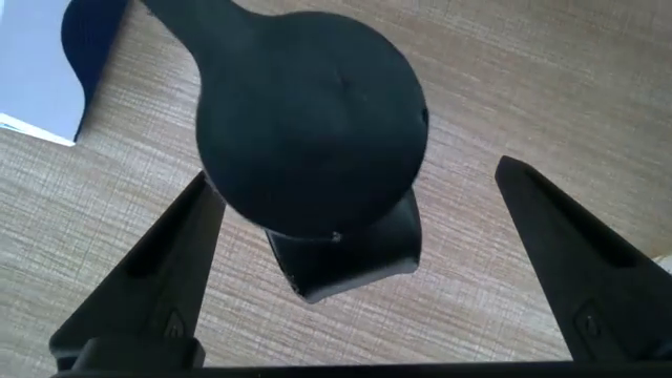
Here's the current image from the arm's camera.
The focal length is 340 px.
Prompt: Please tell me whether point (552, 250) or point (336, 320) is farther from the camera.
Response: point (336, 320)

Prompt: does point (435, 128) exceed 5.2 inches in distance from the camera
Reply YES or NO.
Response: YES

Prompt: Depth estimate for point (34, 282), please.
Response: approximately 6.9 inches

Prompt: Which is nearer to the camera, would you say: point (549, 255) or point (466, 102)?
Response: point (549, 255)

